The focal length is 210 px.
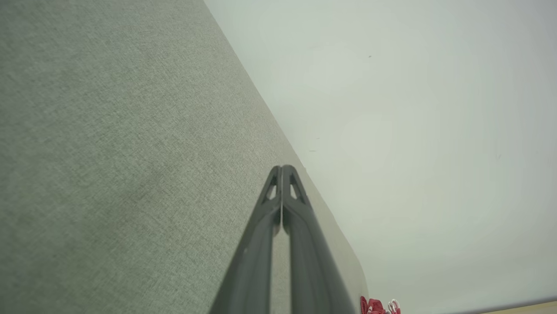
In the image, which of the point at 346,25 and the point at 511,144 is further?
the point at 511,144

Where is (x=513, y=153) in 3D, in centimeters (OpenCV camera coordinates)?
(68.4, -3.7, 58.0)

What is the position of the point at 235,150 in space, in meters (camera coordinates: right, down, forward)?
(-0.058, -0.021, 0.273)

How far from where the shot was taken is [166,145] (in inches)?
7.29

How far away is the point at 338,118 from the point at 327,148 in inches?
3.90

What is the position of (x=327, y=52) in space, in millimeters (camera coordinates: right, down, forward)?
(121, -286, 525)

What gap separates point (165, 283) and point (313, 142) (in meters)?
0.564

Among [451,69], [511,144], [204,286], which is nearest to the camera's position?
[204,286]

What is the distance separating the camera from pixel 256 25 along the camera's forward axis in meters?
0.505

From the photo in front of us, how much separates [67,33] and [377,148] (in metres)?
0.681

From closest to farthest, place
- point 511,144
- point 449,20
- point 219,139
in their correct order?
point 219,139 → point 449,20 → point 511,144

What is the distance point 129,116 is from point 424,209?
35.03 inches

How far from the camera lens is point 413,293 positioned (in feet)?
3.376

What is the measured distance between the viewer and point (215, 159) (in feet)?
0.766

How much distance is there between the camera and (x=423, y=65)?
51.0 cm

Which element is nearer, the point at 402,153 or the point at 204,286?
the point at 204,286

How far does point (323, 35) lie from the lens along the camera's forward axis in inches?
19.94

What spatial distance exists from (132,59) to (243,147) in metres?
0.152

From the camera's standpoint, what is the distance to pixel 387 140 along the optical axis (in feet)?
2.060

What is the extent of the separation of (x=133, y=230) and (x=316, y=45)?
54.6 centimetres

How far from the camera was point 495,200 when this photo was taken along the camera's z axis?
2.237 ft

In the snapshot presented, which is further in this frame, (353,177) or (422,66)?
(353,177)

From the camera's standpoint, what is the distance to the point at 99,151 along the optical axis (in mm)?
138
